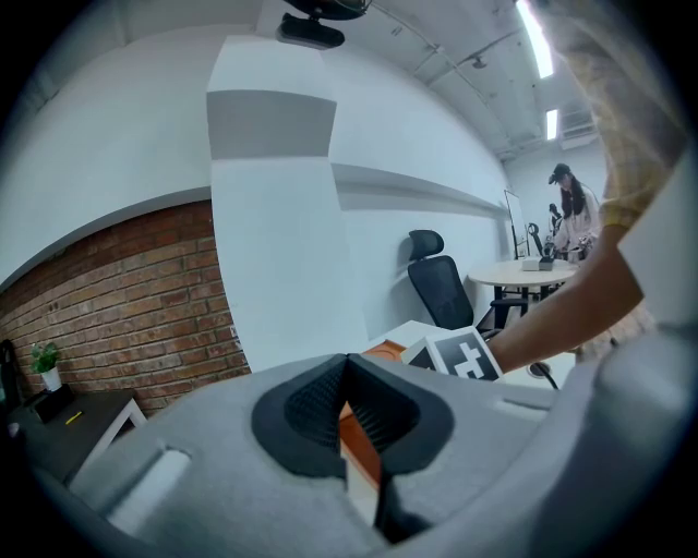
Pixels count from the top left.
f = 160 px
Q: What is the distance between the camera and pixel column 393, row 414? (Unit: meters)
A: 0.063 m.
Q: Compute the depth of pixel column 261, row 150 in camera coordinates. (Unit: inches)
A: 16.7 in.
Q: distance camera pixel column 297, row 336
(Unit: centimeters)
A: 49.4 cm.
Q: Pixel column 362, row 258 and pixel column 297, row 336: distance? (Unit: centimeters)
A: 50.6 cm.
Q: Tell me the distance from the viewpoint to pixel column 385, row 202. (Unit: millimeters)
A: 920 mm.
